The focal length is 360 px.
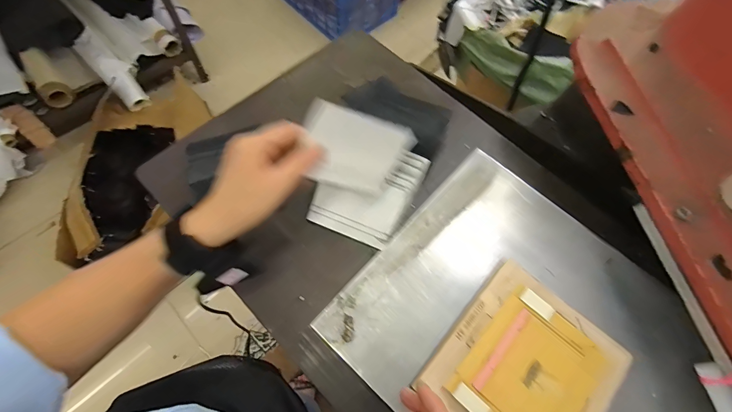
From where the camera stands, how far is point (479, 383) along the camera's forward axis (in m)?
0.351

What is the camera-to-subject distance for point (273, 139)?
0.330m

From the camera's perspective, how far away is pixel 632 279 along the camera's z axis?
433mm

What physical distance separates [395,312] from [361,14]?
1.844 m

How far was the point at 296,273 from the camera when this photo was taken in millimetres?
448

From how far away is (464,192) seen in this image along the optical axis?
0.465m

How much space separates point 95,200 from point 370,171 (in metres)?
1.269

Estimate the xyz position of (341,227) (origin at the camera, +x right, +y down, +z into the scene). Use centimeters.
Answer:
(-3.1, 2.7, 46.3)

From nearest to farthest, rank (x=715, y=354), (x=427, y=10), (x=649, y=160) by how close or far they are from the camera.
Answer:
(x=715, y=354), (x=649, y=160), (x=427, y=10)

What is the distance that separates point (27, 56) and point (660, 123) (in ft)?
6.463

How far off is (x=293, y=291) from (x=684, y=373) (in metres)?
0.439

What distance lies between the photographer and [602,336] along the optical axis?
0.382 m

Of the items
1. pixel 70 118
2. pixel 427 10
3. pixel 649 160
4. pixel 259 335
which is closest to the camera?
pixel 649 160

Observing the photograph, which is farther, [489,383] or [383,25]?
[383,25]

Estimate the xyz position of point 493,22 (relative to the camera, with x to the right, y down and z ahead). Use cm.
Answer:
(35.2, -50.8, 98.6)

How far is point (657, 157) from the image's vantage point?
0.388 metres

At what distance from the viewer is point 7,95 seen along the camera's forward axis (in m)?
1.322

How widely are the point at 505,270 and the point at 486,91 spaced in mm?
792

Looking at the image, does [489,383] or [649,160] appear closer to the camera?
[489,383]

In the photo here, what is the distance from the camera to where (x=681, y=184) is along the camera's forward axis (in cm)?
37.1

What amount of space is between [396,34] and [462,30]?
125.4 centimetres

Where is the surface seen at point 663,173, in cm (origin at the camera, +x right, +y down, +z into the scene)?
(31.6, -3.5, 38.0)

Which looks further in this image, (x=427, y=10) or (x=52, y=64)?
(x=427, y=10)
